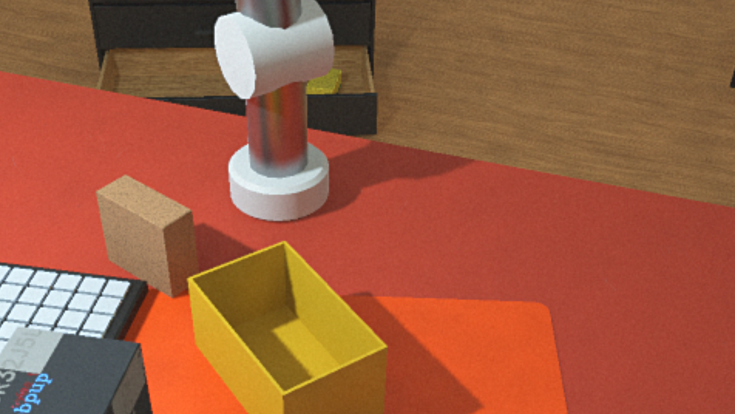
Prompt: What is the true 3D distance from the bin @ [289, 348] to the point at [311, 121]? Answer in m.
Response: about 1.391m

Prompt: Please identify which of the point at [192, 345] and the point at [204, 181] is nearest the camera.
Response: the point at [192, 345]

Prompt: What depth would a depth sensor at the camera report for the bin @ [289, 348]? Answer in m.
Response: about 0.702m

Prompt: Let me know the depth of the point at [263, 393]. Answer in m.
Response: about 0.614m

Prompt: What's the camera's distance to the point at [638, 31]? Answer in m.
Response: about 2.546m

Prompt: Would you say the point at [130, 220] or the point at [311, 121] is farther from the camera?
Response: the point at [311, 121]

